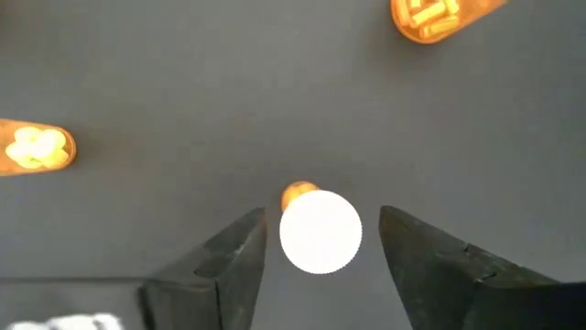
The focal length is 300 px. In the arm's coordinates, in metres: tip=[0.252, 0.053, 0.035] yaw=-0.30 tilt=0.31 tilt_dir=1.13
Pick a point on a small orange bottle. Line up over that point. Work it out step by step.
Small orange bottle: at (320, 241)
Spot straight below the gripper: (322, 216)
Gap right in the picture ≈ -0.003 m
Gap up in the picture ≈ -0.004 m
Picture right, in the arm's axes = (cos(yaw), sin(yaw)) = (cos(-0.30), sin(-0.30)) = (0.955, -0.296)
Picture up, in the arm's axes = (-sin(yaw), cos(yaw)) = (0.296, 0.955)
Move = gap right × picture right + gap up × picture up = -0.003 × (0.955, -0.296) + (-0.004) × (0.296, 0.955) = (-0.004, -0.003) m
Goal = tip + move = (0.252, 0.053) + (-0.004, -0.003) = (0.248, 0.050) m
Distance to move = √((-0.004)² + (-0.003)²) = 0.005 m
Lined up before moving (within 0.02 m)? 0.005 < 0.02, so yes
